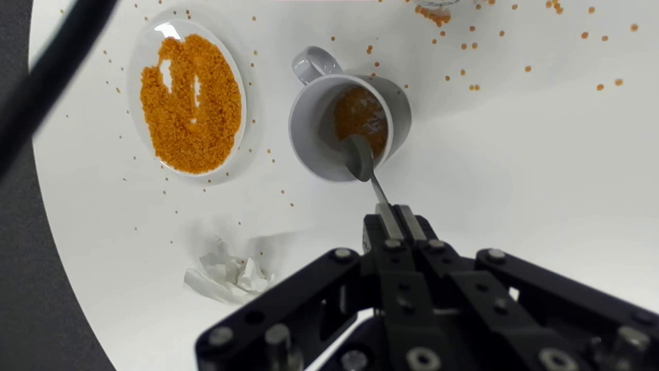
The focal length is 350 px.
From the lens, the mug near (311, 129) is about 32.6cm away.
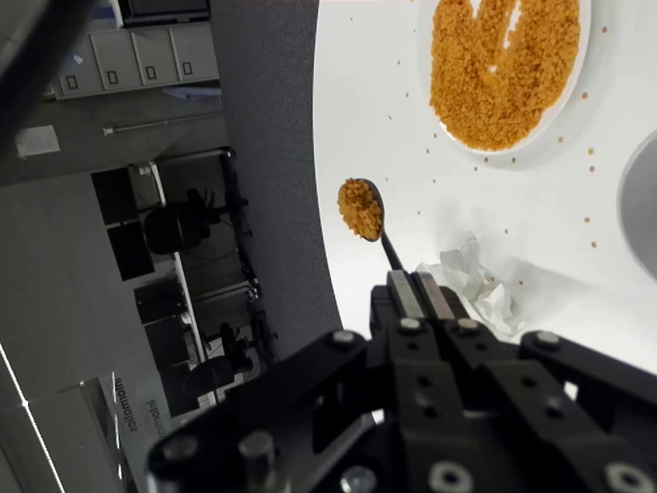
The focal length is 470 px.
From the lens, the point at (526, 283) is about 43.6cm away.
